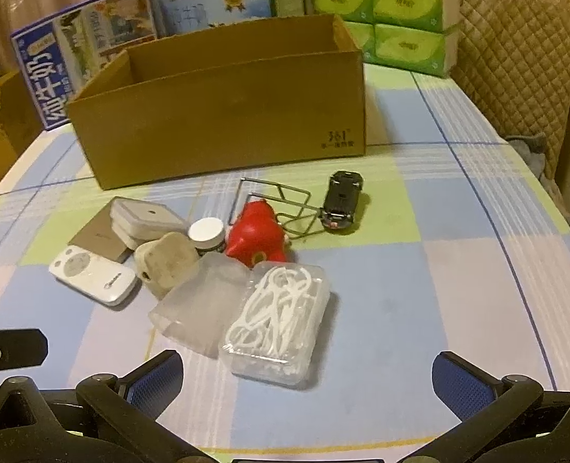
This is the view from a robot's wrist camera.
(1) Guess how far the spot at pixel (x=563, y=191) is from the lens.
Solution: Around 35.4 inches
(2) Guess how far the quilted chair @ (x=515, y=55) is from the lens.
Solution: Around 27.2 inches
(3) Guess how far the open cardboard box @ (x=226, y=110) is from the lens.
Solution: Around 15.5 inches
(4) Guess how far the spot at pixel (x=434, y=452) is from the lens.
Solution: Around 2.2 inches
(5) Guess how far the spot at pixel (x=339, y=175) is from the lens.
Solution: Around 14.5 inches
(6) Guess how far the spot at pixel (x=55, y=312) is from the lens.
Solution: Around 12.4 inches
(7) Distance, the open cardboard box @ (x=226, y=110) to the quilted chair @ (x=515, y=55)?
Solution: Around 27.7 inches
